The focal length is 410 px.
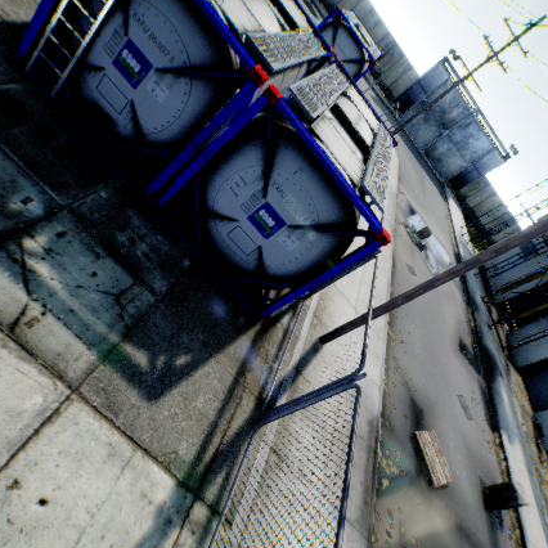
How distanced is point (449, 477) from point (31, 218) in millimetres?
11370

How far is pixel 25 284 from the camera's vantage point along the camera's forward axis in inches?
200

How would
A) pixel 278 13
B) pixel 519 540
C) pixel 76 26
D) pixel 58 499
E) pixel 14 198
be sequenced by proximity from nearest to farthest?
1. pixel 58 499
2. pixel 14 198
3. pixel 76 26
4. pixel 278 13
5. pixel 519 540

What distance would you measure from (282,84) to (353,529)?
905cm

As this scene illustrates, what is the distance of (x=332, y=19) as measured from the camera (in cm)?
3855

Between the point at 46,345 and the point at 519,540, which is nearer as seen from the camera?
the point at 46,345

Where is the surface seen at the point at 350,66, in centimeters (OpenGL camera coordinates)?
(358, 962, -1926)

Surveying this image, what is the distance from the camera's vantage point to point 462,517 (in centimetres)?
1060

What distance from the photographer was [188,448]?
18.2ft

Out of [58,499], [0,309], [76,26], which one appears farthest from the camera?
[76,26]

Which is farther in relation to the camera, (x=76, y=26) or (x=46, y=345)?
(x=76, y=26)

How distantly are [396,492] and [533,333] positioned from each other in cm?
2084

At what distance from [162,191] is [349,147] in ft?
11.9

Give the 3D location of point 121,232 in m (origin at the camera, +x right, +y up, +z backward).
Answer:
(-2.42, 0.66, -6.63)

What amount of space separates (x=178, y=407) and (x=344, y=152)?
501 cm

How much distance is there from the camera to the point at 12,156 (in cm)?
586

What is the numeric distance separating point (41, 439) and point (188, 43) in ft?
17.9

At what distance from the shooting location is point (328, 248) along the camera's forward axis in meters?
7.06

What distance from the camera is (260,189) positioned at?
22.0 feet

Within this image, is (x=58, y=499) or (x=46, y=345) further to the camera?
(x=46, y=345)

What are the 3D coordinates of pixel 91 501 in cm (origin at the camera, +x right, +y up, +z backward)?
(-194, -244, -440)

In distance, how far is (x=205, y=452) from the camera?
5714 millimetres

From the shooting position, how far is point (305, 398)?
6.04 m
